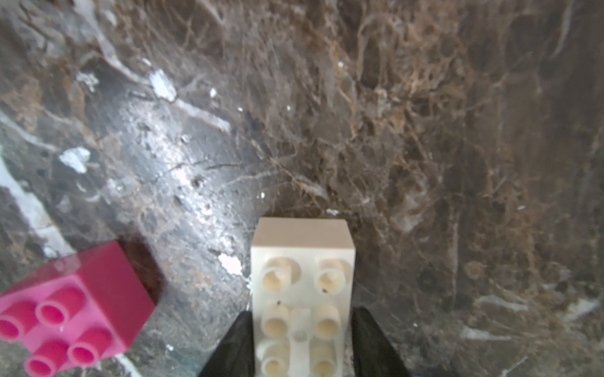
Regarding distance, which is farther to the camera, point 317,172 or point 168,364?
point 168,364

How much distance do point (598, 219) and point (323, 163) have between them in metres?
0.107

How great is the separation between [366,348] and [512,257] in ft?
0.232

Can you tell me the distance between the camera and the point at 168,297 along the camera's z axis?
10.6cm

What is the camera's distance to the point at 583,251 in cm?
10.1

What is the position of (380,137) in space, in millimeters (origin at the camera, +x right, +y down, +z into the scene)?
(27, -16, 86)

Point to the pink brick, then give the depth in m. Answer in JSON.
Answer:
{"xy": [70, 309], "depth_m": 0.079}

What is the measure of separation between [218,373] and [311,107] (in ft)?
0.248

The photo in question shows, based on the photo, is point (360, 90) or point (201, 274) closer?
point (360, 90)

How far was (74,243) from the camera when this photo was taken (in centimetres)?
9.7

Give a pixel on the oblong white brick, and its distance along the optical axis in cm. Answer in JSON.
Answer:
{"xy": [303, 268], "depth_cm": 7.8}

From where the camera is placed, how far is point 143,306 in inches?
3.95

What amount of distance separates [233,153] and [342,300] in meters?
0.057

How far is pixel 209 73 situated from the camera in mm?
79

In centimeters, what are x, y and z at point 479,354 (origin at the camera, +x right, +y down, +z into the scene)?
(8.0, 7.0, 11.7)

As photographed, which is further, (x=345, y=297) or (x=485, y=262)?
(x=485, y=262)

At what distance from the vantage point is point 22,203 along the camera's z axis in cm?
9.2

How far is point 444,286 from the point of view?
10.5 centimetres

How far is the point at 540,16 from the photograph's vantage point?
75 mm
